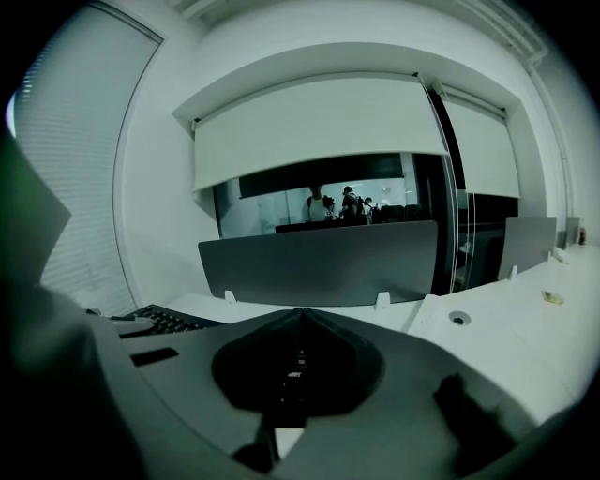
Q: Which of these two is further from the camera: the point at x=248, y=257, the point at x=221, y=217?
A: the point at x=221, y=217
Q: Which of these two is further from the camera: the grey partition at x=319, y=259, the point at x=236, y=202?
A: the point at x=236, y=202
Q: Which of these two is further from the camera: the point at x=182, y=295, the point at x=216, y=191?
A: the point at x=216, y=191
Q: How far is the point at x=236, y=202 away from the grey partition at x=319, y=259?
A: approx. 1.063 m
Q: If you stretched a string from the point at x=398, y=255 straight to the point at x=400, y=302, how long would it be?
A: approx. 0.167 m
